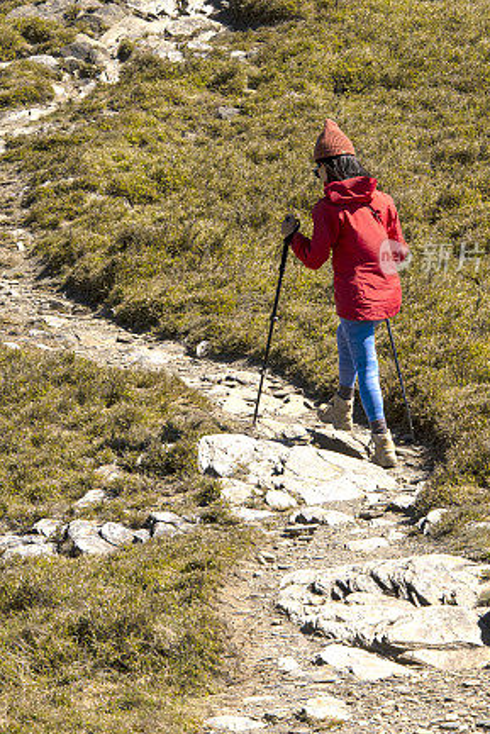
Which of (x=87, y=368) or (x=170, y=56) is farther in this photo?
(x=170, y=56)

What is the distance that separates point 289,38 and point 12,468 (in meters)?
16.1

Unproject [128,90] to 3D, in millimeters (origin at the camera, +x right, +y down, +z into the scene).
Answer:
(-2806, -6635, 23871)

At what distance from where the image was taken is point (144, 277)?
1698 cm

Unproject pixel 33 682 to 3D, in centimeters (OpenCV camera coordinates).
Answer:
(-177, 260, 872)

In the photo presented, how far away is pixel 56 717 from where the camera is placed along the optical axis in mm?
8191

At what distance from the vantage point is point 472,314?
14.1 meters

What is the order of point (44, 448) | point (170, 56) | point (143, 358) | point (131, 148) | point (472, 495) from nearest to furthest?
point (472, 495) → point (44, 448) → point (143, 358) → point (131, 148) → point (170, 56)

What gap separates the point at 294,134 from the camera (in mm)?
20925

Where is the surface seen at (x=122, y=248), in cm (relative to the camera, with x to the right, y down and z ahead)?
(-216, -210, 1784)

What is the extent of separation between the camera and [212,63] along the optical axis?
24.6 metres

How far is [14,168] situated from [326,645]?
15732 millimetres

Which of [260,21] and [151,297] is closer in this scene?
[151,297]

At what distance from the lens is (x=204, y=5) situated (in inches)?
1076

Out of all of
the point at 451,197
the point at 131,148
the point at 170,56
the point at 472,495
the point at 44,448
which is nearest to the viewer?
the point at 472,495

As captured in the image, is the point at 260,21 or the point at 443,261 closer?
the point at 443,261

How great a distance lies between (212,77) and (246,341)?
11.6 m

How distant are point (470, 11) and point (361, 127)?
5.74 m

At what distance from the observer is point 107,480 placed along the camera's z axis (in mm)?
11843

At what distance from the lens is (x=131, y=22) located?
26.7 m

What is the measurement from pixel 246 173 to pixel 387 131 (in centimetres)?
307

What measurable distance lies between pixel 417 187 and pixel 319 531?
9141 millimetres

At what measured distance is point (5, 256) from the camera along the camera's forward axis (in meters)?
18.7
